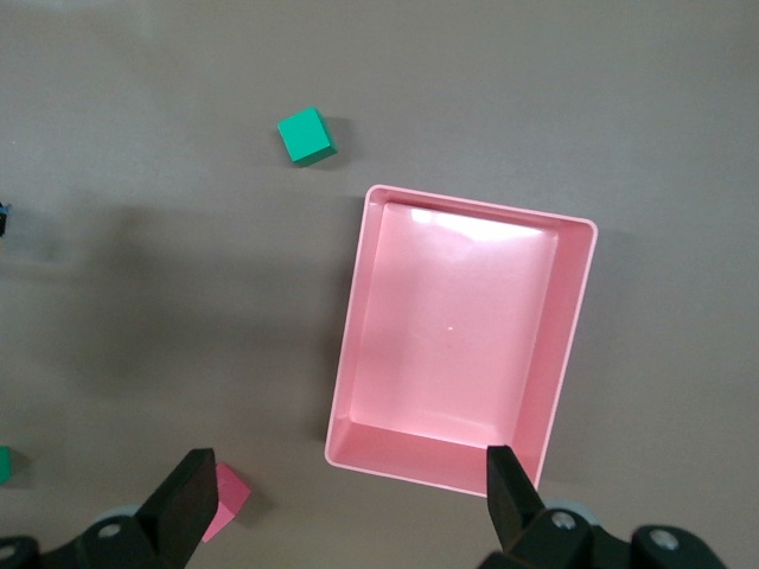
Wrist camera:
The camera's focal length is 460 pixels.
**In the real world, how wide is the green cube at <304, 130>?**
Roughly 2.1 inches.

